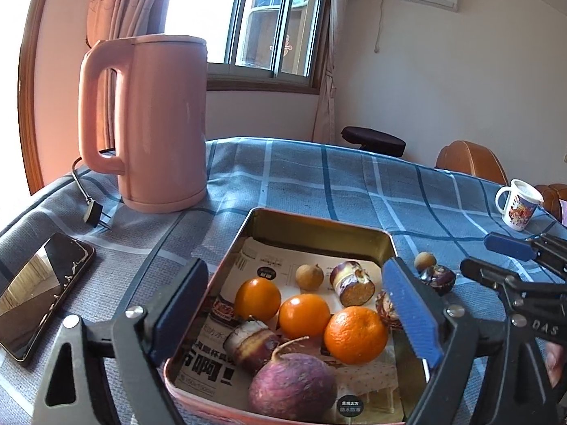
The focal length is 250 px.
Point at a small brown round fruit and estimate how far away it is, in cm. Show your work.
Position in the image: (309, 276)
Edge pixels: (294, 278), (324, 278)
Apparent size = 324 − 294 = 30 px
Real size ≈ 2.7 cm
Depth = focal length × real size ÷ apparent size = 250 × 2.7 ÷ 30 = 22.5 cm
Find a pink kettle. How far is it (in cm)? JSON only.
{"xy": [151, 122], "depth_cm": 25.5}
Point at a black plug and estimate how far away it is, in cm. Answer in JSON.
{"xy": [94, 217], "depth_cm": 21.5}
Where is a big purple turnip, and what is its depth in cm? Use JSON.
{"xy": [293, 382], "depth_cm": 9.6}
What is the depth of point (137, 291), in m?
0.17
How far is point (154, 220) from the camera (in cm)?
27.5
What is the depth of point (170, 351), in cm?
6.4
